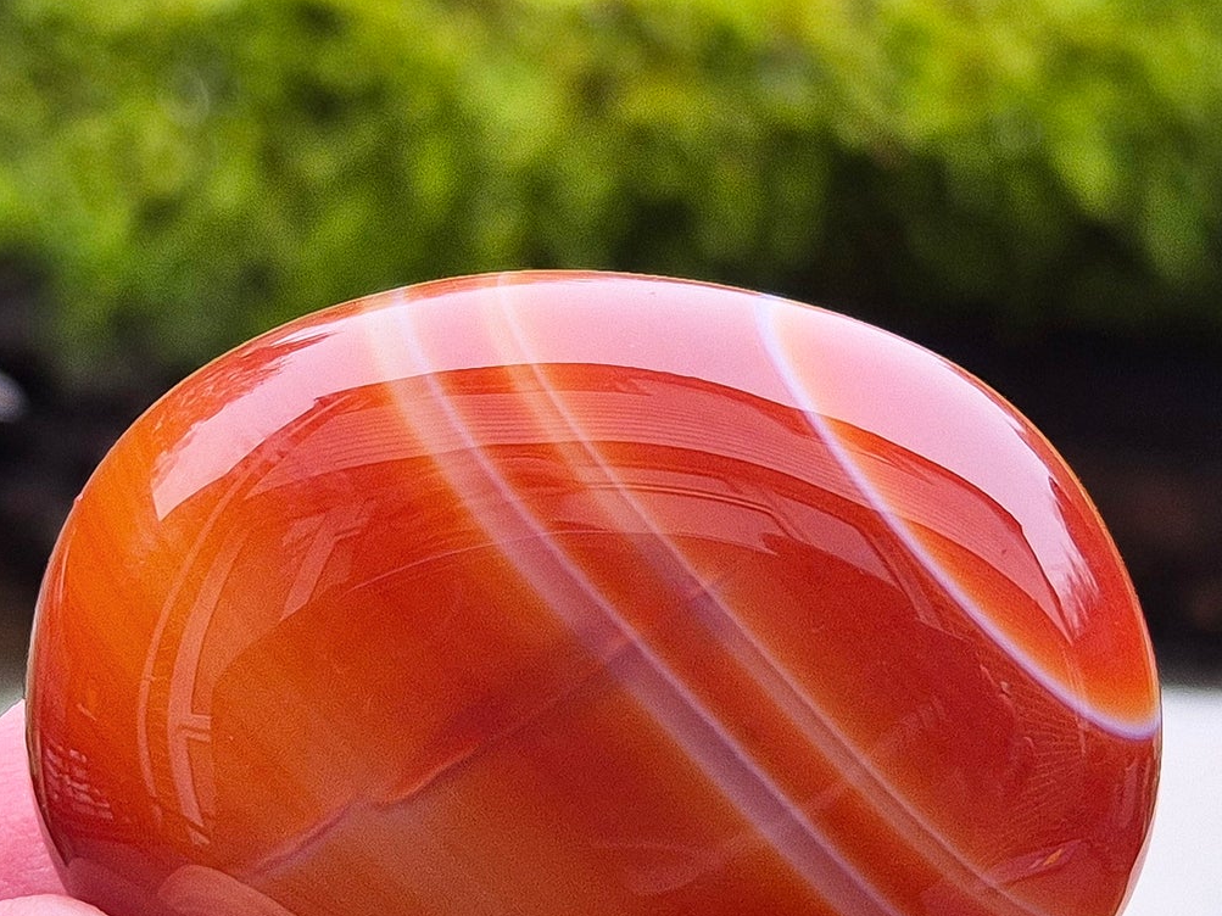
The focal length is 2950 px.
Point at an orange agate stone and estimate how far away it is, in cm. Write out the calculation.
Location: (595, 713)
Edge pixels: (38, 658), (1153, 768)
Size in pixels = sqrt((1153 - 38)^2 + (768 - 658)^2) = 1120 px
Actual size: about 5.1 cm
Distance from the camera = focal length * actual size / size in pixels = 2950 * 5.1 / 1120 = 13.4 cm
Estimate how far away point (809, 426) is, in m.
0.134
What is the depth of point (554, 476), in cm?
13.3
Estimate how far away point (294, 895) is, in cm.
13.4
